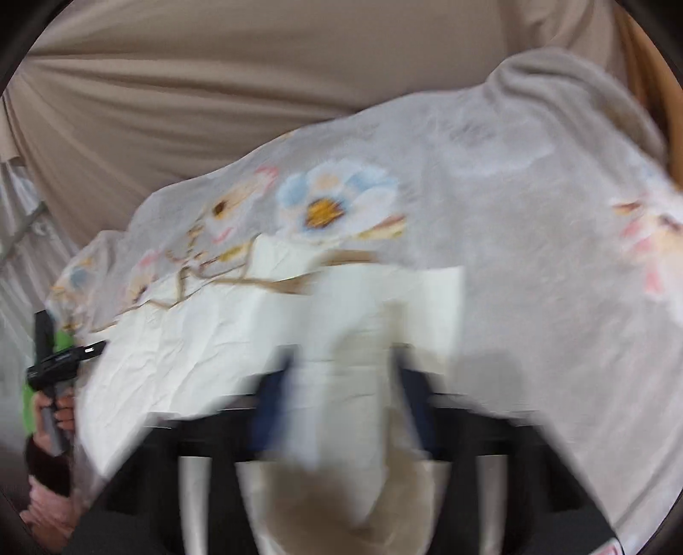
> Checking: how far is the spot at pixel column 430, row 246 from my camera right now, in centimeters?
24.8 cm from the camera.
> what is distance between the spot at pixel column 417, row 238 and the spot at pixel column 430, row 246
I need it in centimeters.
Somewhere around 2.0 cm.
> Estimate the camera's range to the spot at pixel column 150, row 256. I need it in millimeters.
The camera is 495 mm from the spot at pixel column 150, row 256.
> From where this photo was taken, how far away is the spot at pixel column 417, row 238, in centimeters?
26.1 cm, roughly.
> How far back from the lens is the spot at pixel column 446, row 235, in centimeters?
I'd say 24.6 cm.
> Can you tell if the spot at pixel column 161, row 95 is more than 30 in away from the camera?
No.
